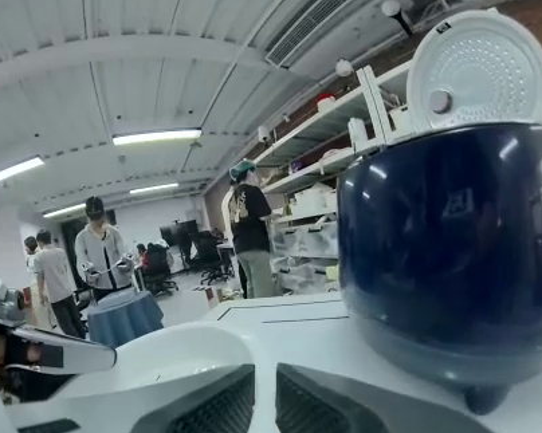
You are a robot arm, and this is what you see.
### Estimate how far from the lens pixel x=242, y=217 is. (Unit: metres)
1.691 m

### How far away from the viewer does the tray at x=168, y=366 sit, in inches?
5.6 in

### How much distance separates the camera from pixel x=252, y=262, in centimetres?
167.9 cm

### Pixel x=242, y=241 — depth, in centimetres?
167.8 cm

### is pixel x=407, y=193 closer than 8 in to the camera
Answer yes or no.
yes

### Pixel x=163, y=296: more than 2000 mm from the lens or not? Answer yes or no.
yes

